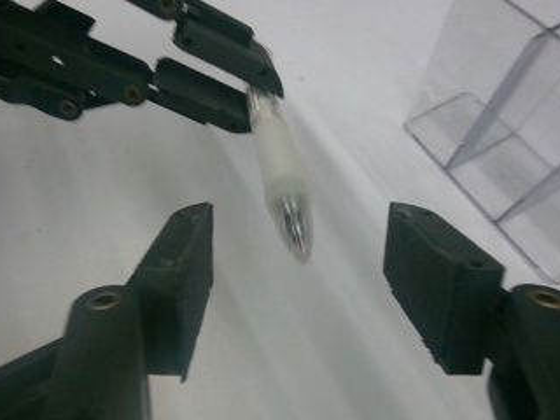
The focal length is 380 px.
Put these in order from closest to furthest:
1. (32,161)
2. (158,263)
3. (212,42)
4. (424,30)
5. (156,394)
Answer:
(158,263)
(212,42)
(156,394)
(32,161)
(424,30)

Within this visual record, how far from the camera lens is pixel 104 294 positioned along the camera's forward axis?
68 millimetres

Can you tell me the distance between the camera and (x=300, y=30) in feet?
0.974

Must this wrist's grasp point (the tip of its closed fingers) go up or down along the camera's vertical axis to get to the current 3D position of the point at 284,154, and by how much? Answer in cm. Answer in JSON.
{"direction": "up", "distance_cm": 2.5}

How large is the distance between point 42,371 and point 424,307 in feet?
0.242

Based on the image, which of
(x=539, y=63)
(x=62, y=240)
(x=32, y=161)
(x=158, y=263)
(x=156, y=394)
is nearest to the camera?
(x=158, y=263)

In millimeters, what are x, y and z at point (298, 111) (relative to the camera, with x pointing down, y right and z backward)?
(-68, 12, -260)

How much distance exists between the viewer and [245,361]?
0.189m

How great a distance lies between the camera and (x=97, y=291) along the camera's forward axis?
7.0 cm

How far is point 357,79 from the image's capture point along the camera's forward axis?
27.2 centimetres

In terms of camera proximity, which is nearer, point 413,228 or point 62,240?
point 413,228

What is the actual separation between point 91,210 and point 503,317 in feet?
0.730

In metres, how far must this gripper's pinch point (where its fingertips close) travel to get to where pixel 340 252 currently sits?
0.107

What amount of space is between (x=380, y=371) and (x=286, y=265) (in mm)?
71

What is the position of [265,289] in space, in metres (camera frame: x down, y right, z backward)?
(0.043, -0.008, -0.205)

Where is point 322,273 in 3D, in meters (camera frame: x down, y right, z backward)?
(0.035, 0.023, -0.209)

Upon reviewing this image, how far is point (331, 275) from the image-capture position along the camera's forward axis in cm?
20.8

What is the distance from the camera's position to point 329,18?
30.2 cm

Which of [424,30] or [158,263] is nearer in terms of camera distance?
[158,263]

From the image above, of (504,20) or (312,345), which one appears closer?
(504,20)

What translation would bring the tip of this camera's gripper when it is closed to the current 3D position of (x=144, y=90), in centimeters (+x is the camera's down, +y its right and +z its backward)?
(-4.9, -5.1, -1.5)

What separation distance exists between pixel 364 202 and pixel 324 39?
14.2 centimetres

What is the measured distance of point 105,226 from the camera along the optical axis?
0.732 ft

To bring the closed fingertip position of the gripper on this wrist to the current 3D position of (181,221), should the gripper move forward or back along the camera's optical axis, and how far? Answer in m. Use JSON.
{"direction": "back", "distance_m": 0.024}

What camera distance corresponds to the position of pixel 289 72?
0.276 m

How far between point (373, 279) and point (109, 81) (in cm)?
15.8

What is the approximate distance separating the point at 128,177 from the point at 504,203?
0.720 feet
